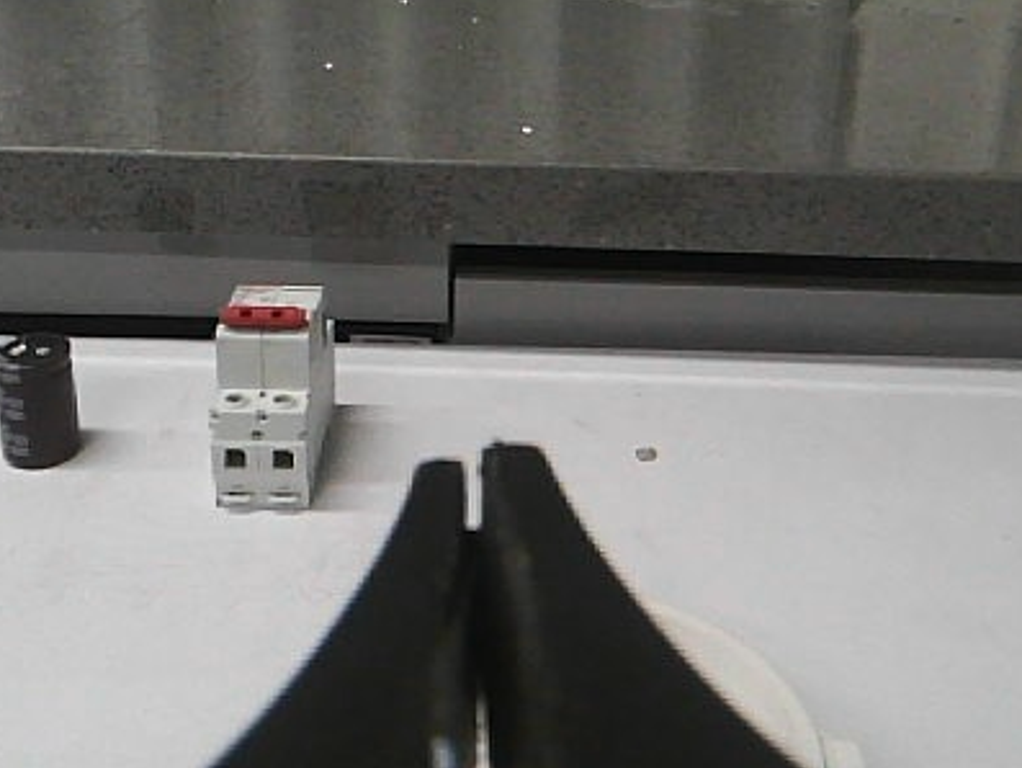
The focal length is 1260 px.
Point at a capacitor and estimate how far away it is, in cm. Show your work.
Pixel: (32, 374)
Edge pixels: (27, 336), (45, 466)
Size in pixels = √((45 − 27)² + (466 − 336)²) = 131 px
Real size ≈ 5.1 cm
Distance from the camera = focal length × real size ÷ size in pixels = 1260 × 5.1 ÷ 131 = 49.1 cm
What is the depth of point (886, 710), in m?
0.382
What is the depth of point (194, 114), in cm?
61.3
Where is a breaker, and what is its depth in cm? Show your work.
Pixel: (274, 349)
Edge pixels: (272, 287), (272, 506)
Size in pixels = 506 − 287 = 219 px
Real size ≈ 8.2 cm
Distance from the camera = focal length × real size ÷ size in pixels = 1260 × 8.2 ÷ 219 = 47.2 cm
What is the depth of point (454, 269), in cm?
59.4
